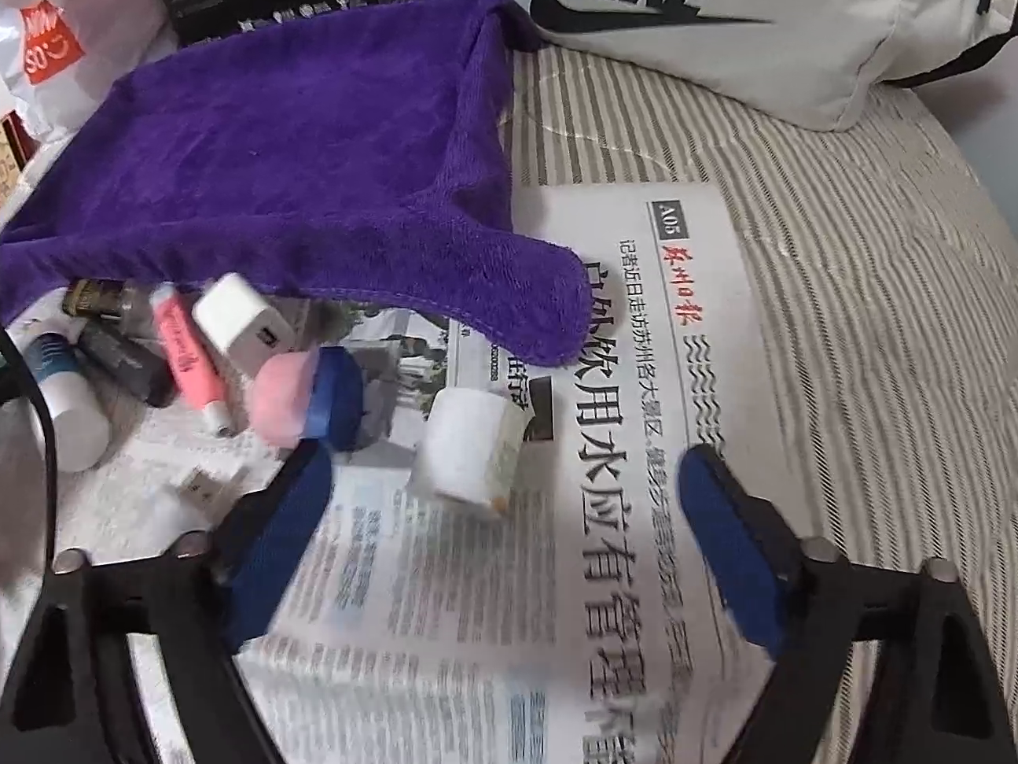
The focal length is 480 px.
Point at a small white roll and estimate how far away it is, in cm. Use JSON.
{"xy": [468, 450], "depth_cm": 13.0}
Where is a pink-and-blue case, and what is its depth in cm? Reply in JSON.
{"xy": [310, 399], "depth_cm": 14.3}
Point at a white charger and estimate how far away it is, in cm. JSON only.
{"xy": [244, 324], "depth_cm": 15.2}
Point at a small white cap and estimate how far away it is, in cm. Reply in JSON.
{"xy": [171, 515], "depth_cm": 11.9}
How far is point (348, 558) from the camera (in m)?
0.131
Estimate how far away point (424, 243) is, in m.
0.157
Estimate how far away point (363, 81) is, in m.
0.268
